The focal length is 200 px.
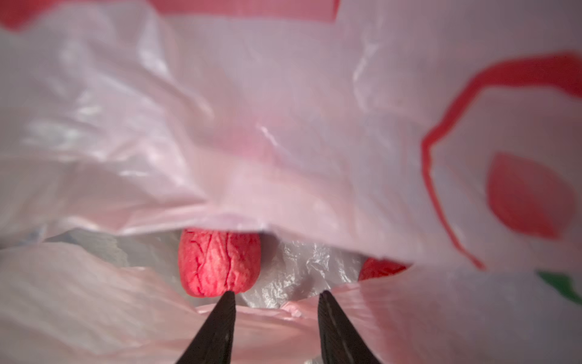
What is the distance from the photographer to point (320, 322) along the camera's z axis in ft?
0.296

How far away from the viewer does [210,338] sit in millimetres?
65

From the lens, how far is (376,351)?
134 mm

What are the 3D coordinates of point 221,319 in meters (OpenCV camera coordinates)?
(-0.021, 0.045, 0.072)

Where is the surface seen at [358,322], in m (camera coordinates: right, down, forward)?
(0.054, 0.091, 0.143)

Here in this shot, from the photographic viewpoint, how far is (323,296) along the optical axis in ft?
0.288

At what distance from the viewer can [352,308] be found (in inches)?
5.82

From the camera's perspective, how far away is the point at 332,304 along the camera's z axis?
0.268 feet

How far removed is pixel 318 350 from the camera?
5.40 inches

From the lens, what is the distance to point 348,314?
14.6cm

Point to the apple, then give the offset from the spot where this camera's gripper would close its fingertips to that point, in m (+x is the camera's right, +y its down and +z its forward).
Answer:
[219, 263], offset (-0.043, 0.000, 0.041)
